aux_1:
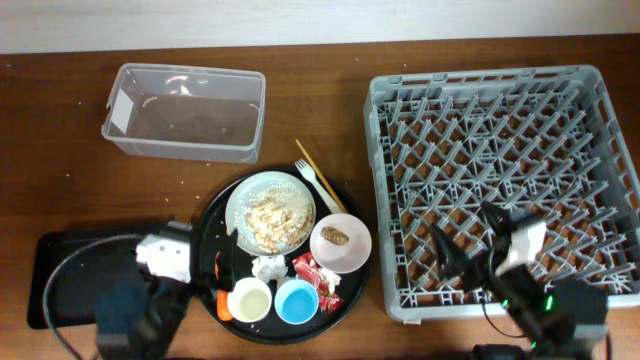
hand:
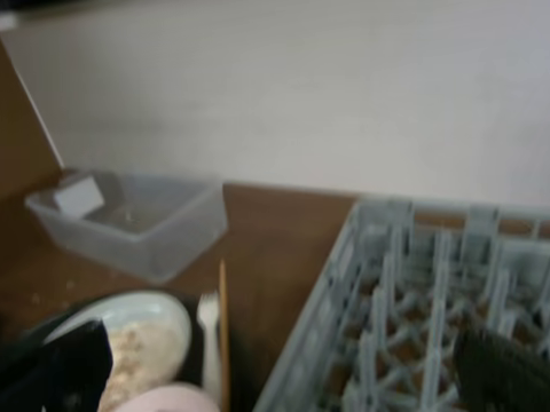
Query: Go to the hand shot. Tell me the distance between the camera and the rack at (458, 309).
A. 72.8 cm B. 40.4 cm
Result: B
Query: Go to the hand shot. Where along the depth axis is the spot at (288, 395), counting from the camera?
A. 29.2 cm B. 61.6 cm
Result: A
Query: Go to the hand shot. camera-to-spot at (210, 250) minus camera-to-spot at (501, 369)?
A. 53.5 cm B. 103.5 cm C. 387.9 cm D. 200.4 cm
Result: A
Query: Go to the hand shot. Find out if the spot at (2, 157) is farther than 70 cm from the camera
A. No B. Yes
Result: B
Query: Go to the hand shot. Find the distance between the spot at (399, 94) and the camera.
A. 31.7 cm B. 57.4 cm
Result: B
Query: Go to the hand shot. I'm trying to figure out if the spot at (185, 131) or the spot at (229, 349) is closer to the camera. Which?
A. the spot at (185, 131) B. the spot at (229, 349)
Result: B
